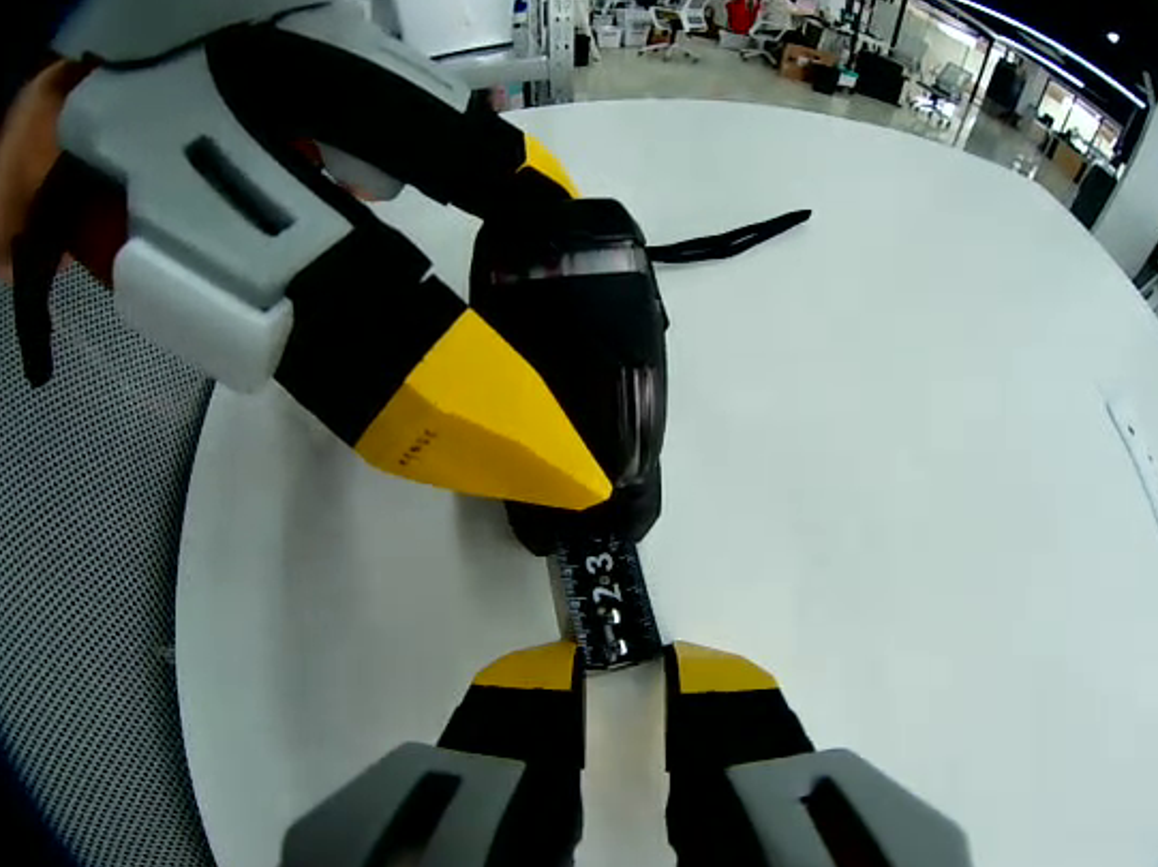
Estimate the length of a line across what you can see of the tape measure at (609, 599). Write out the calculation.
Physical span ≈ 2.3 cm
Edge pixels: (568, 611), (647, 590)
Span in the image = √((647 - 568)² + (611 - 590)²) = 82 px
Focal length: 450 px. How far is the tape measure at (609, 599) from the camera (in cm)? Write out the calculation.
Distance from the camera = focal length × physical span / span in the image = 450 × 2.3 / 82 = 12.6 cm
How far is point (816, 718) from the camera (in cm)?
11.3
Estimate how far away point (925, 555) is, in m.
0.142
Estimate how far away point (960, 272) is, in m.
0.247
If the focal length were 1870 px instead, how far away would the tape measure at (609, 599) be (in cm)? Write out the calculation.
Distance from the camera = focal length × physical span / span in the image = 1870 × 2.3 / 82 = 52.5 cm
